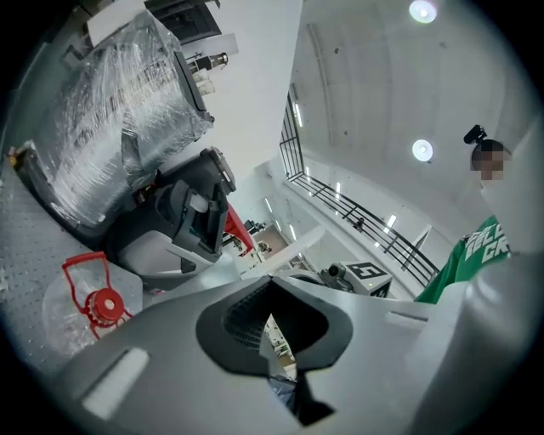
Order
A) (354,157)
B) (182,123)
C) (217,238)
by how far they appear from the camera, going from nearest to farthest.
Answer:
(182,123)
(217,238)
(354,157)

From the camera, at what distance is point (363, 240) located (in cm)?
229.7

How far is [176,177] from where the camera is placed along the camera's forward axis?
104.9cm

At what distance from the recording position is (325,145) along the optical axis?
12.842ft

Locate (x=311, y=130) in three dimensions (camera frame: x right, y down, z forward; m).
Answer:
(1.457, -3.215, 3.954)

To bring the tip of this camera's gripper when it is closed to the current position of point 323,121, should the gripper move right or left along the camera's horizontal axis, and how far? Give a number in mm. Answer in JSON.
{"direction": "right", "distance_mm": 1677}

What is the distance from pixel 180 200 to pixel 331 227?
285.3 cm

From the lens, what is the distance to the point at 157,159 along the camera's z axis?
42.2 centimetres

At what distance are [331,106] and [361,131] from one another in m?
1.17

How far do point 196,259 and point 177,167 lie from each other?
3.267 feet

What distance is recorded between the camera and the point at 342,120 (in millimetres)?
2884

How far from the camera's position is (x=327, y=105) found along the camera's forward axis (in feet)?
9.56

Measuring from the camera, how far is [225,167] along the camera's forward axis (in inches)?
46.17

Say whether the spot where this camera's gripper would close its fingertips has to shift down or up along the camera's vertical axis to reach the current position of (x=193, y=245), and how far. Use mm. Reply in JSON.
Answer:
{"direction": "down", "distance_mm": 85}

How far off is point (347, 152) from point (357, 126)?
0.87m

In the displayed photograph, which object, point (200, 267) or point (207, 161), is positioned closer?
point (200, 267)

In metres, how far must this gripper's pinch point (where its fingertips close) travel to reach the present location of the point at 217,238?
0.70

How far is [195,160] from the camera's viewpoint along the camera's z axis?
3.642ft

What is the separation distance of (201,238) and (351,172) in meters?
4.54

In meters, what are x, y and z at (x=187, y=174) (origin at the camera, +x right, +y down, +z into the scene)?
(-0.798, -0.445, 1.087)

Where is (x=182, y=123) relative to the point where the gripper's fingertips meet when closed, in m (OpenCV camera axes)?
(-0.341, -0.422, 0.257)

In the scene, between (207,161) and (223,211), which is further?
(207,161)

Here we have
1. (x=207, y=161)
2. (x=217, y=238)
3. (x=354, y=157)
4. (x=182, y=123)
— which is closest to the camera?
(x=182, y=123)

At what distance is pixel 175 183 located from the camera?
697 millimetres

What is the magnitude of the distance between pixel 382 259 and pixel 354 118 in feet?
11.63

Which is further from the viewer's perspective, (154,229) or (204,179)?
(204,179)

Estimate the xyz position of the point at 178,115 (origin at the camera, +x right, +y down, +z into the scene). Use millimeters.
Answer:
(-334, -384, 332)
